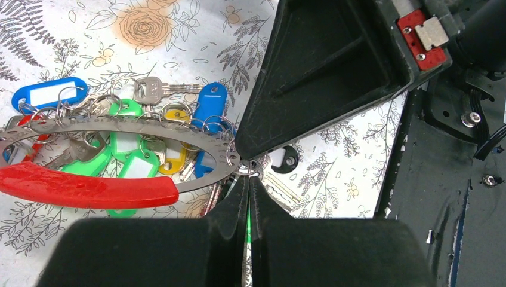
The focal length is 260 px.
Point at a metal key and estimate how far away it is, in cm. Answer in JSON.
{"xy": [79, 152], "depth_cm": 16.9}
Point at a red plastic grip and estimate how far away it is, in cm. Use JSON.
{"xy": [36, 183], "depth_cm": 13.0}
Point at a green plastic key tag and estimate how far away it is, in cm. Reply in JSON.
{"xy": [141, 164], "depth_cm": 16.9}
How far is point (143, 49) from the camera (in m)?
0.21
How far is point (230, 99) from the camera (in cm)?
20.7
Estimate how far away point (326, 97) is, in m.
0.12
